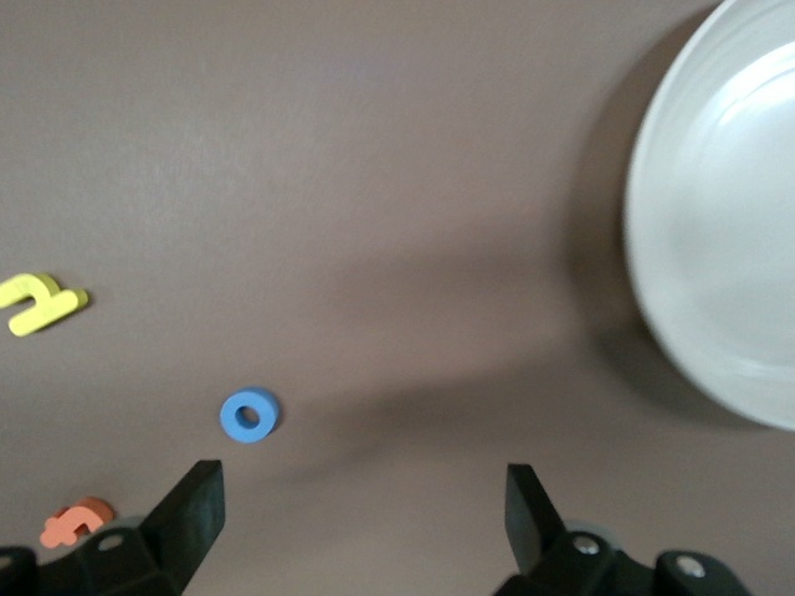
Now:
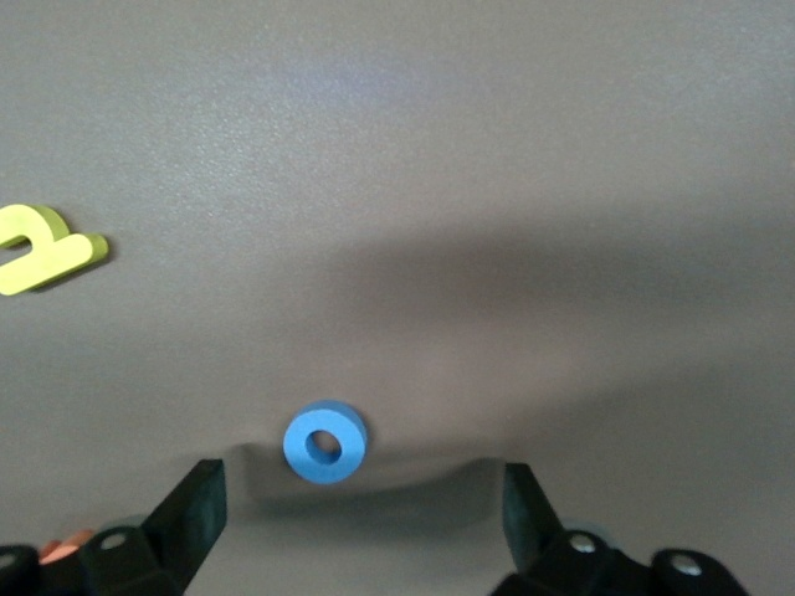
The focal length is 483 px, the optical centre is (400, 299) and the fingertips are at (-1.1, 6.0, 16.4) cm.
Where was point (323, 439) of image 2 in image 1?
[247, 412]
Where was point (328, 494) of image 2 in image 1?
[252, 449]
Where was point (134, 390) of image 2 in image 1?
[111, 395]
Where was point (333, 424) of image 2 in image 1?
[253, 401]
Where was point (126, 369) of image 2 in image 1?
[105, 380]
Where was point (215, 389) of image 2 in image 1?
[169, 387]
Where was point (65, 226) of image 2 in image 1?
[57, 286]
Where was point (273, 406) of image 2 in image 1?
[212, 393]
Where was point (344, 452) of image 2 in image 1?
[262, 420]
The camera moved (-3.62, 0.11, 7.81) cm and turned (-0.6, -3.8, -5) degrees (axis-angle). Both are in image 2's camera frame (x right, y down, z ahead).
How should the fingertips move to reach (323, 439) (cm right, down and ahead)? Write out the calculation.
In image 1: (247, 412)
Lens distortion: small
With the camera's turn undone = (247, 412) rotated by (0.6, 3.8, 5) degrees = (273, 393)
Disparity in x = 273 - 323 = -50 px
Pixels from centre = 273 - 400 = -127 px
Depth = (focal length * move right - pixels from centre * move ahead) / disparity = (483 * (-3.62) - (-127) * 7.81) / (-50) = (-1748.46 - (-991.87)) / (-50) = -756.59 / (-50) = 15.1 cm
Right of the camera = (x - centre x) * depth / focal length = (323 - 400) * 15.1 / 483 = -2.4 cm
Down from the camera = (y - centre y) * depth / focal length = (439 - 299) * 15.1 / 483 = 4.4 cm
From the fingertips = (right, down, depth) - fingertips = (-2.4, 4.4, 15.1) - (-1.1, 6.0, 16.4) = (-1.3, -1.6, -1.3) cm
Between the fingers? maybe
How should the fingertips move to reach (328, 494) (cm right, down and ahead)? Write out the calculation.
In image 1: (252, 449)
Lens distortion: small
With the camera's turn undone = (252, 449) rotated by (0.6, 3.8, 5) degrees = (275, 429)
Disparity in y = 429 - 494 = -65 px
Pixels from centre = 429 - 299 = 130 px
Depth = (focal length * move down - pixels from centre * move ahead) / disparity = (483 * 0.11 - 130 * 7.81) / (-65) = (53.13 - 1015.3) / (-65) = -962.17 / (-65) = 14.8 cm
Right of the camera = (x - centre x) * depth / focal length = (328 - 400) * 14.8 / 483 = -2.2 cm
Down from the camera = (y - centre y) * depth / focal length = (494 - 299) * 14.8 / 483 = 6.0 cm
From the fingertips = (right, down, depth) - fingertips = (-2.2, 6.0, 14.8) - (-1.1, 6.0, 16.4) = (-1.1, 0.0, -1.6) cm
Between the fingers? yes
